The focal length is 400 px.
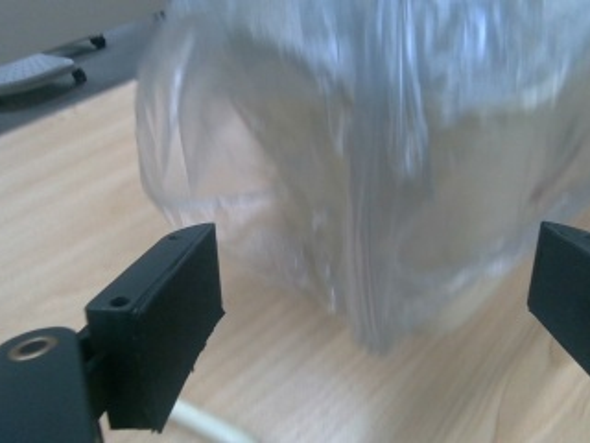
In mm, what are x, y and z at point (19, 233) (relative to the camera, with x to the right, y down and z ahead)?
(-200, 9, 311)

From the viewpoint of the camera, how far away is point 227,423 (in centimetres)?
19.4

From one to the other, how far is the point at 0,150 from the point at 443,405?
42.8 cm

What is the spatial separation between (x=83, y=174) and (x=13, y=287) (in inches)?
4.34

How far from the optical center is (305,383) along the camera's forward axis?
201 millimetres

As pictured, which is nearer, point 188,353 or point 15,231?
point 188,353

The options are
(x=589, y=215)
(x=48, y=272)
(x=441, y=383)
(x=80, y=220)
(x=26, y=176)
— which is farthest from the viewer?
(x=26, y=176)

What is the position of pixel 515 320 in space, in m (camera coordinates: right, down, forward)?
(0.118, 0.053, 0.204)

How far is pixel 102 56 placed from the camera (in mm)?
1954

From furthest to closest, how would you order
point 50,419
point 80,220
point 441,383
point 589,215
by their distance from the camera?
point 80,220 → point 589,215 → point 441,383 → point 50,419

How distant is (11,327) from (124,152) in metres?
0.167

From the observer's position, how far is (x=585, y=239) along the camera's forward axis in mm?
79

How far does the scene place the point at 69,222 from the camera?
31.1 cm

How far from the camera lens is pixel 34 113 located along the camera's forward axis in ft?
5.472

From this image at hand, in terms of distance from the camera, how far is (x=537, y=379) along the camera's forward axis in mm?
182

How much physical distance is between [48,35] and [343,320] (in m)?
1.448

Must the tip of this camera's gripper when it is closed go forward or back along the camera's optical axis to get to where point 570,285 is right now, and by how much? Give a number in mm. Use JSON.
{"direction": "back", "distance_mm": 34}

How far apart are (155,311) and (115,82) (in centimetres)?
193.4

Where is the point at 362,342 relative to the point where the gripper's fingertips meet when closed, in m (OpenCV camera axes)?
(0.014, 0.054, 0.090)

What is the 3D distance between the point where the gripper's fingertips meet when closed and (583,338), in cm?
5.5

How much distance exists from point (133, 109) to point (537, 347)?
39.8cm

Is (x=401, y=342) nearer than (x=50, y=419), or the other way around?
(x=50, y=419)

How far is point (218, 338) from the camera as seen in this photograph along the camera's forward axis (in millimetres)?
226

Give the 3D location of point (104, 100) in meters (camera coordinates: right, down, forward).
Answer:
(-0.196, -0.125, 0.434)

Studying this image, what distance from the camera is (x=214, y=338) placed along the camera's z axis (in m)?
0.227

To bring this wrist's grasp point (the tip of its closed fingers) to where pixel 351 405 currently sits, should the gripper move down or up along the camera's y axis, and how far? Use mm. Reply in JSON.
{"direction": "down", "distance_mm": 81}

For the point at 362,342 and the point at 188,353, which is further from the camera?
the point at 362,342
